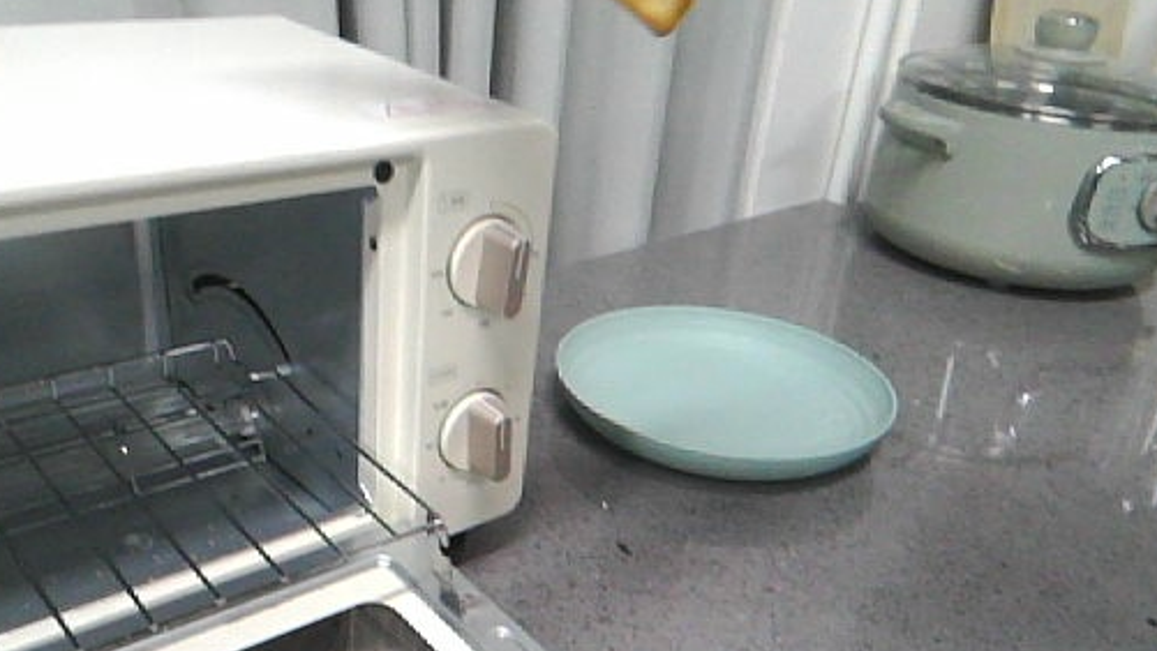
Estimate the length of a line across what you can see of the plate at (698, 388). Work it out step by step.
Physical size ≈ 19.3 cm
Edge pixels: (557, 366), (892, 422)
Size in the image = sqrt((892 - 557)^2 + (422 - 366)^2) = 340 px
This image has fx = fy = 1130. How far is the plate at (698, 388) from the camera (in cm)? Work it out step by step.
Depth = focal length * physical size / size in the image = 1130 * 19.3 / 340 = 64.1 cm
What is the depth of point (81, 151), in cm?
34.2
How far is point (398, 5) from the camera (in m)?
0.692
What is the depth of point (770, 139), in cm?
100.5
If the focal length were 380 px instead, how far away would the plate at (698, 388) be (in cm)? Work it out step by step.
Depth = focal length * physical size / size in the image = 380 * 19.3 / 340 = 21.6 cm
